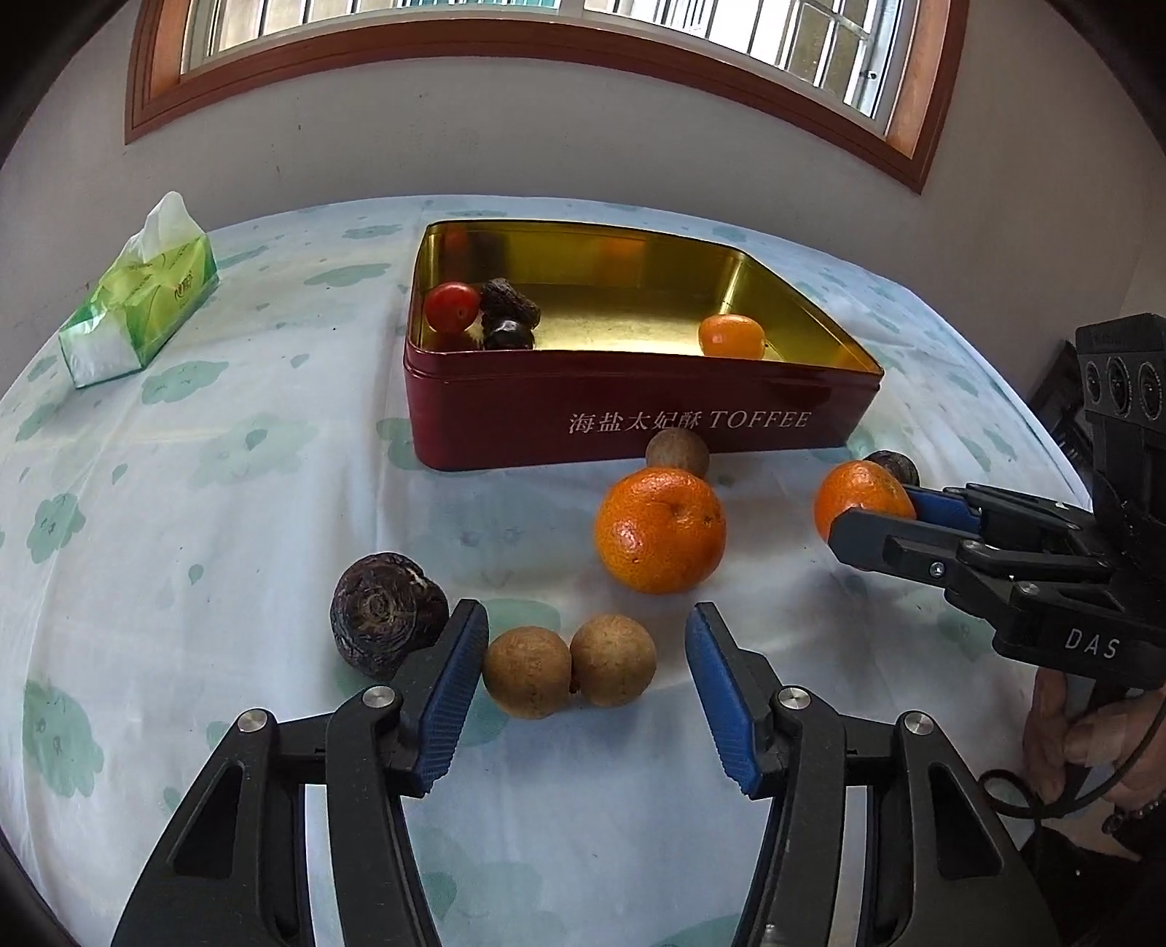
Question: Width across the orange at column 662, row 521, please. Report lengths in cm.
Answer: 4.1

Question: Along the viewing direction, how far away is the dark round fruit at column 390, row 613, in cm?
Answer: 10.7

